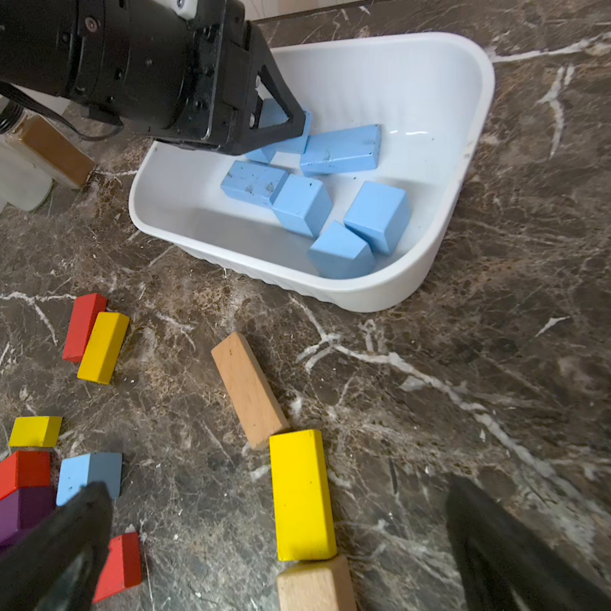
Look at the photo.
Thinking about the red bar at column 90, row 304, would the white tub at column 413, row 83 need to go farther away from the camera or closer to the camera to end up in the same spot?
farther

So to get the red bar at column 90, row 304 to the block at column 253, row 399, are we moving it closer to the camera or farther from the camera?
closer

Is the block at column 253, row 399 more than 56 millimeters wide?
nope

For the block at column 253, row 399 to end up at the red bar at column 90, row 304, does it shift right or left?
left

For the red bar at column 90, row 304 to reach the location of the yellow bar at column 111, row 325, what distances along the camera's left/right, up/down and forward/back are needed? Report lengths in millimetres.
right: 31 millimeters, down: 18 millimeters, back: 22 millimeters

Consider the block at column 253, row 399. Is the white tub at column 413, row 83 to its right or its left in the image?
right

